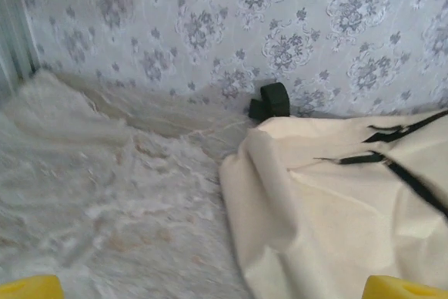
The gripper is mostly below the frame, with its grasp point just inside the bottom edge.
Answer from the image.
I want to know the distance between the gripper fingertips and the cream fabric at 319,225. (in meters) 0.220 meters.
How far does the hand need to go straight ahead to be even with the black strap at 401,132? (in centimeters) 32.9 centimeters.
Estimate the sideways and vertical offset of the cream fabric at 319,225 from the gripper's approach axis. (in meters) Right by 0.103 meters / down by 0.091 meters.
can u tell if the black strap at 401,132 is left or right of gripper Right.
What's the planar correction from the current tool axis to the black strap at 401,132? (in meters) Right by 0.259 meters / down by 0.046 meters.
